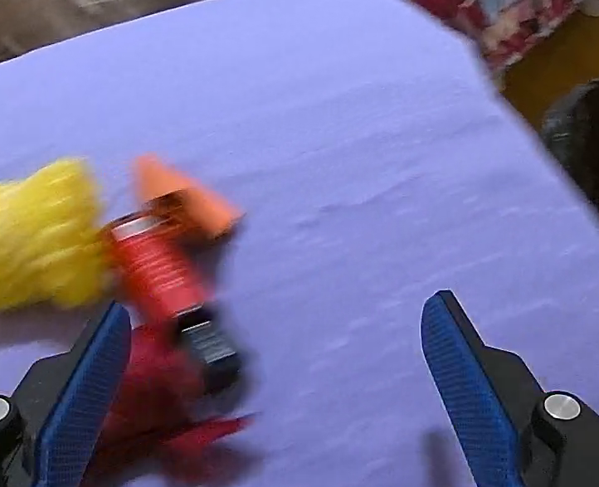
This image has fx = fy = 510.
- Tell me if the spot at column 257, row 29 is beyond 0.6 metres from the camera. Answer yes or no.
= no
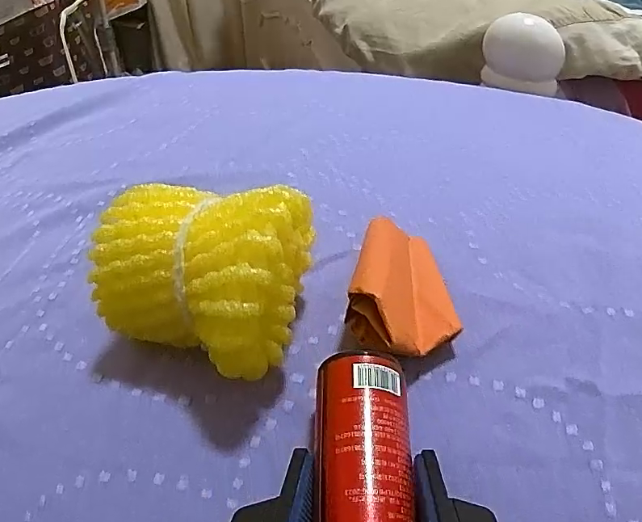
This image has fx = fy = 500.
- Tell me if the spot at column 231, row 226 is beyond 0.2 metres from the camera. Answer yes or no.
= no
